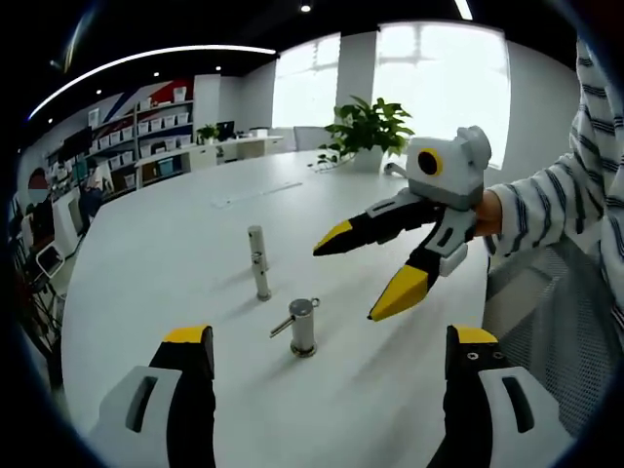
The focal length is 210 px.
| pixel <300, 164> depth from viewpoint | 95.0 centimetres. |
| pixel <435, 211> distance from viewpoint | 19.7 centimetres. |
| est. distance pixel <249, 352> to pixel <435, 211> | 24.1 centimetres. |
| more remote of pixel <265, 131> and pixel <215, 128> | Pixel <265, 131>. |
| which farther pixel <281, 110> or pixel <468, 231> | Pixel <281, 110>. |
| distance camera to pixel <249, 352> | 17.1 centimetres. |
